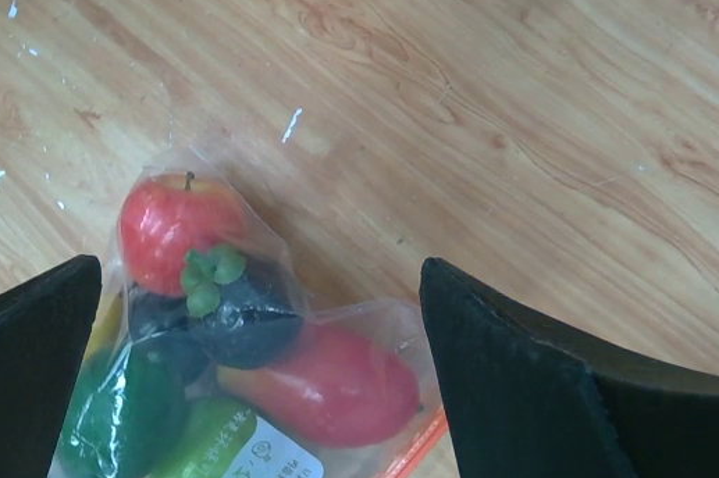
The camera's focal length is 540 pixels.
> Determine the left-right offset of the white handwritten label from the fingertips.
Right 0.3 cm.
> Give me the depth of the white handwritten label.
Approx. 29.4 cm.
